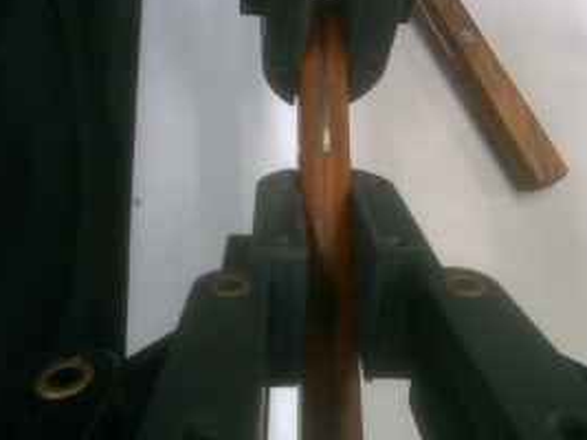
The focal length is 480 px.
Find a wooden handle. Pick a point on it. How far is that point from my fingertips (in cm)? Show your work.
Where the fingertips would meet: at (316, 204), depth ≈ 11.2 cm
Wooden handle: at (530, 152), depth ≈ 16.6 cm
Forward = object depth - fingertip depth = 16.6 - 11.2 = 5.4 cm
Right of the fingertips ≈ 7.9 cm
Down from the fingertips ≈ -1.5 cm
Total distance = √(forward² + right² + down²) = √(5.4² + 7.9² + (-1.5)²) = 9.7 cm
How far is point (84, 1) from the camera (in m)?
0.243
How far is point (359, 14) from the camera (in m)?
0.102
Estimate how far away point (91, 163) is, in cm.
20.2
